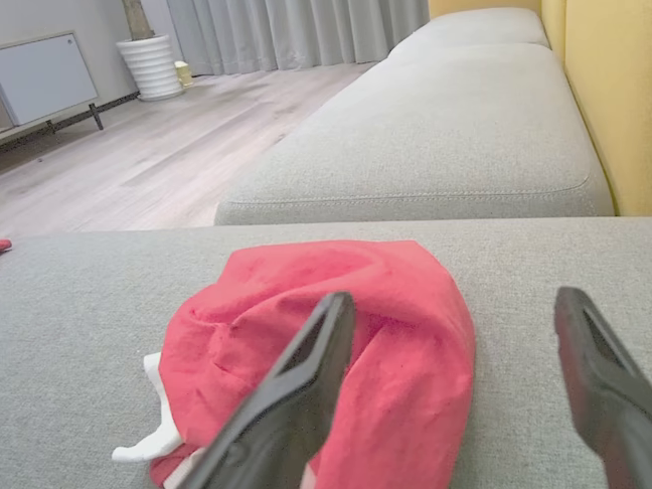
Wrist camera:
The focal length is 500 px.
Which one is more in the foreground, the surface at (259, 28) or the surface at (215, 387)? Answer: The surface at (215, 387) is closer to the camera.
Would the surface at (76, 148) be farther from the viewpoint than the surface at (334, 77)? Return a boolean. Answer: false
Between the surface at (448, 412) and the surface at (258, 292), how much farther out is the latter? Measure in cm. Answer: Around 7.4 cm deeper.
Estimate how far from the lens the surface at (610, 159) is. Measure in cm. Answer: The camera is 64.6 cm from the surface at (610, 159).
